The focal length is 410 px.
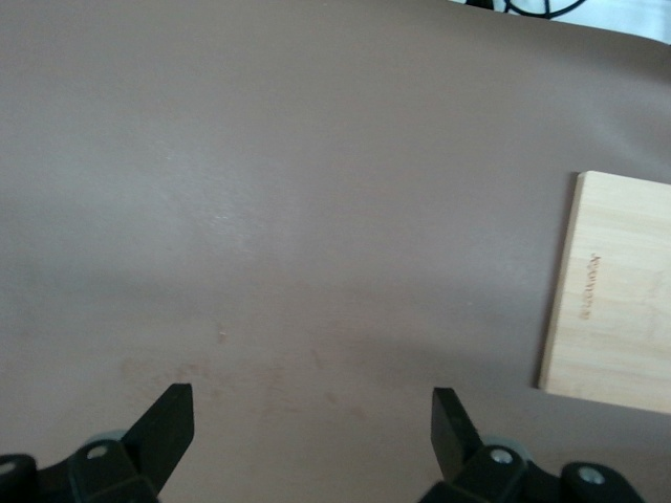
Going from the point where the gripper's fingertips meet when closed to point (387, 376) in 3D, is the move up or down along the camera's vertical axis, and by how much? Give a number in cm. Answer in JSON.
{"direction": "down", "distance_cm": 6.9}

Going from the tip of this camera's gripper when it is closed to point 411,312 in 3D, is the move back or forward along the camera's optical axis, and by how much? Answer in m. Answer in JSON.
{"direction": "forward", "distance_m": 0.275}

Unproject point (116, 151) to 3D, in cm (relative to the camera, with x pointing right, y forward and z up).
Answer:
(-23.6, 43.0, 11.2)

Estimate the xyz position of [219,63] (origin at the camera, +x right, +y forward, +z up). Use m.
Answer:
(-0.127, 0.430, 0.205)

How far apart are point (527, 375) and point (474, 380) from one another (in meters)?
0.059

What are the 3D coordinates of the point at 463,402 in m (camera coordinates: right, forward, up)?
(0.137, 0.442, -0.161)

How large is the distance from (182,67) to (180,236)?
18.0 centimetres

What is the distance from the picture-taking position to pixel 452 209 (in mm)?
437

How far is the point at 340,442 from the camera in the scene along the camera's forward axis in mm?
441

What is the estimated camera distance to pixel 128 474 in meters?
0.093

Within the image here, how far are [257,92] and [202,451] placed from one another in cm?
39.1

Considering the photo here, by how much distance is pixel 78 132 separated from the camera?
1.406 ft

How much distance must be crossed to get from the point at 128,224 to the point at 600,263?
50.5 cm

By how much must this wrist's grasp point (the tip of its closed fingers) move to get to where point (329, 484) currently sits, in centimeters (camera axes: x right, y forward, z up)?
(0.0, 27.8, -18.8)

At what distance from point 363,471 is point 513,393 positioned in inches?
7.28

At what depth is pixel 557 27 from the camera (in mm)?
435

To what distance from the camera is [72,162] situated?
1.408 ft

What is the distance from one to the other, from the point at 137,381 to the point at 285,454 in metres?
0.178

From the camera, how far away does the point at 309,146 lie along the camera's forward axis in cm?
43.3

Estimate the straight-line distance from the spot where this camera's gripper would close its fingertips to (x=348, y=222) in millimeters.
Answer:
289

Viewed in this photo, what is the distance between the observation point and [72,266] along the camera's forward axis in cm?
43.2

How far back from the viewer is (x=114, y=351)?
43.5cm
